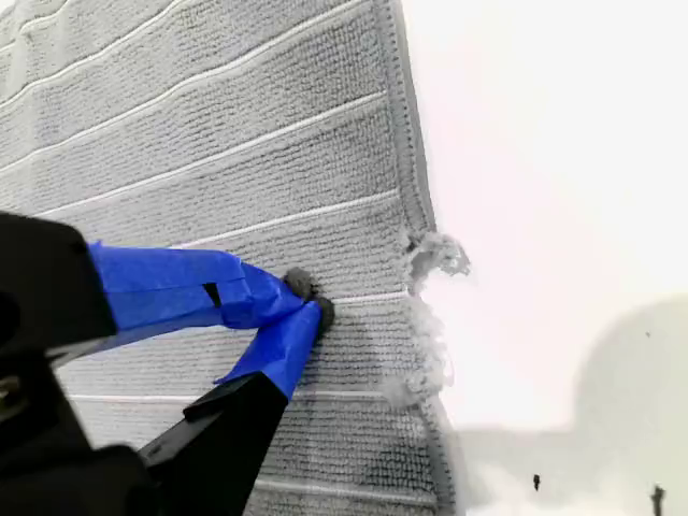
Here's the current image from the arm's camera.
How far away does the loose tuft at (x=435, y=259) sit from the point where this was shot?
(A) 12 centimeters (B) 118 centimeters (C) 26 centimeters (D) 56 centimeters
(A) 12 centimeters
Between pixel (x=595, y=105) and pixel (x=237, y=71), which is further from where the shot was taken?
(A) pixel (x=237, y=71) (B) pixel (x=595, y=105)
(A) pixel (x=237, y=71)
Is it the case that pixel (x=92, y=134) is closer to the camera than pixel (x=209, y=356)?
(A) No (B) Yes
(A) No
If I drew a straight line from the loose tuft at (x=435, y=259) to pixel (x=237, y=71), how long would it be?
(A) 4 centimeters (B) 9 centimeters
(B) 9 centimeters
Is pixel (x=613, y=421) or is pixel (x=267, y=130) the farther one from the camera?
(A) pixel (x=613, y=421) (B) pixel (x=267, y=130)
(B) pixel (x=267, y=130)
